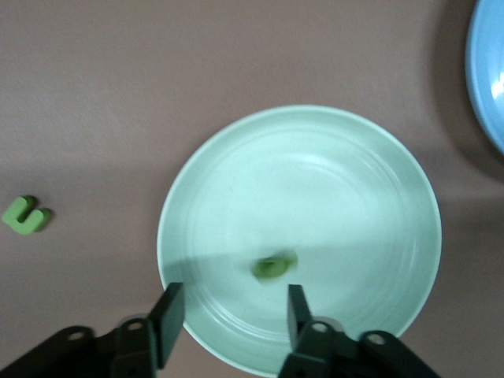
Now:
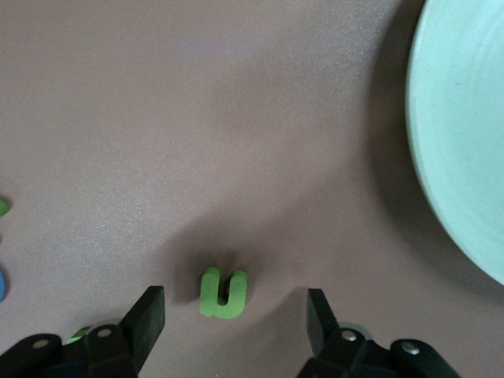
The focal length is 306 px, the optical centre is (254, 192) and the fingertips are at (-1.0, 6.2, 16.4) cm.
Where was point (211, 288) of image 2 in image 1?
[16, 207]
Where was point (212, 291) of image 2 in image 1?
[16, 210]
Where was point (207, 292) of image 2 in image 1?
[13, 209]
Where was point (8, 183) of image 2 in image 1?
out of view
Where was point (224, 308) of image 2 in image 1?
[18, 224]
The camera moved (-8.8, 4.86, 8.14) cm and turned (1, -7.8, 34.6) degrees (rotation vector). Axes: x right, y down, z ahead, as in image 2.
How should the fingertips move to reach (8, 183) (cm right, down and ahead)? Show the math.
In image 1: out of view, so can't triangulate
Depth by eye ≈ 15.7 cm
Right of the camera ≈ -12.8 cm
Down from the camera ≈ -0.4 cm
Offset = (right, down, depth) - fingertips = (-12.8, -0.4, 15.7) - (-1.0, 6.2, 16.4) = (-11.8, -6.6, -0.7) cm
Would closing now pinch that exact spot? no
